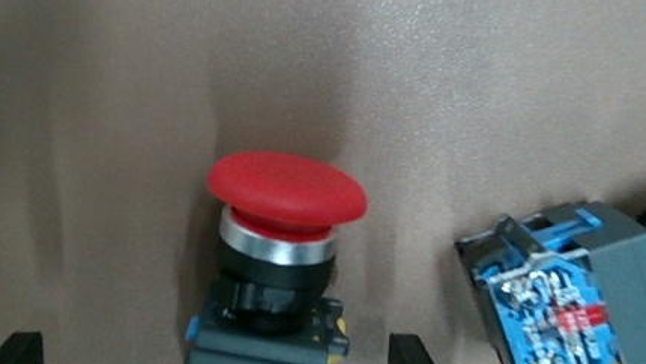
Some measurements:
What's the span of the red-capped button at (290, 197) along its longest direction?
0.036 m
